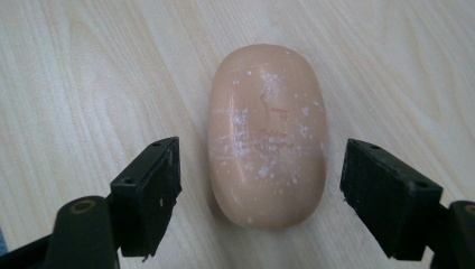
**Question:** Give me the width of the pale oval soap bar at 268,129, please. [centimeters]
**Answer:** 5 cm

**Question:** How long is it, the pale oval soap bar at 268,129? [centimeters]
**Answer:** 9 cm

